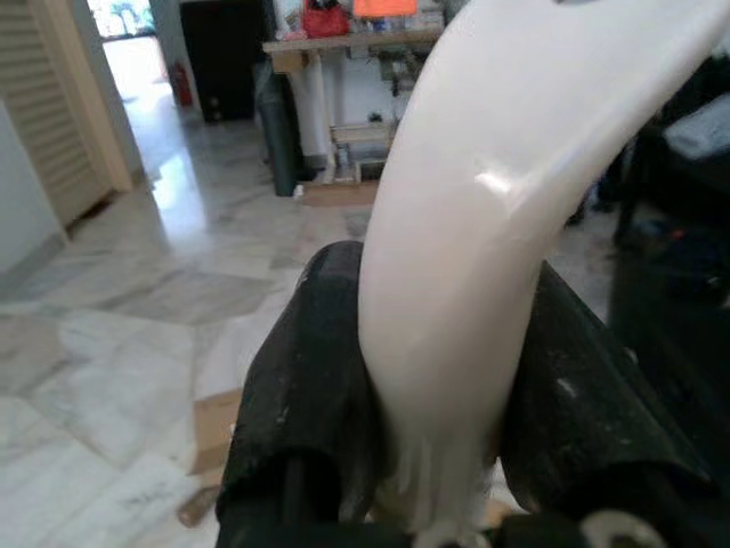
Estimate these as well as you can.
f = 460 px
Is the surface at <441, 486> or is the surface at <171, 483> the farther one from the camera?
Options: the surface at <441, 486> | the surface at <171, 483>
the surface at <171, 483>
Is the surface at <475, 501> less than 200 millimeters away from where the picture was taken?
Options: Yes | No
Yes
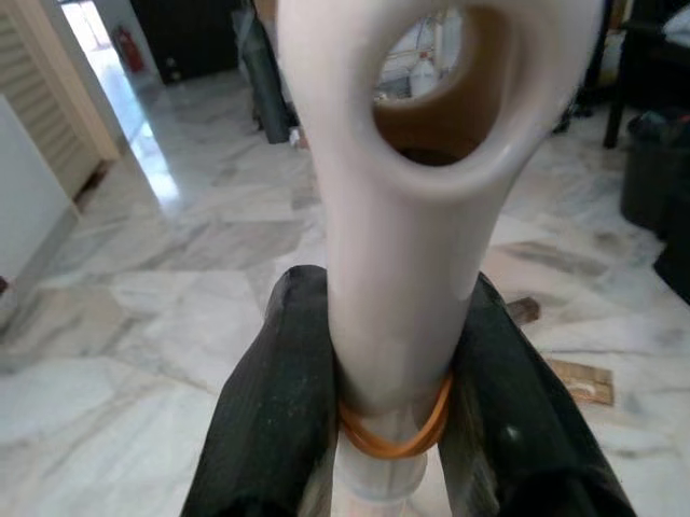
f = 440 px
Is the surface at <537, 324> or is the surface at <312, 375> the farther one from the camera?
Options: the surface at <537, 324> | the surface at <312, 375>
the surface at <537, 324>
Is the surface at <116, 363> less than 500 millimeters away from where the picture was taken?
Options: Yes | No
No
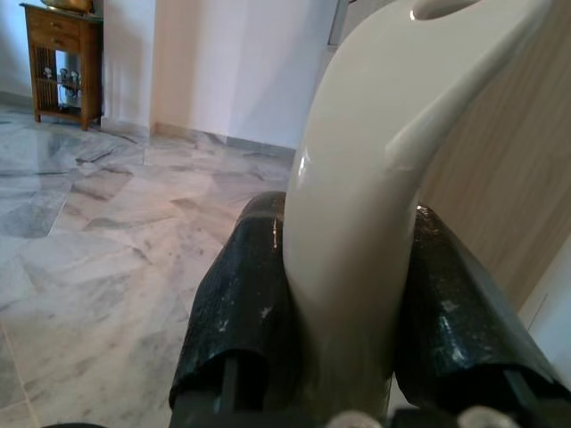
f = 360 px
Is the surface at <340, 407> or is the surface at <471, 198> the farther one from the camera?
Options: the surface at <471, 198> | the surface at <340, 407>
the surface at <471, 198>
Is the surface at <543, 285> less than 2000 millimeters away from where the picture was taken?
Options: No | Yes
Yes
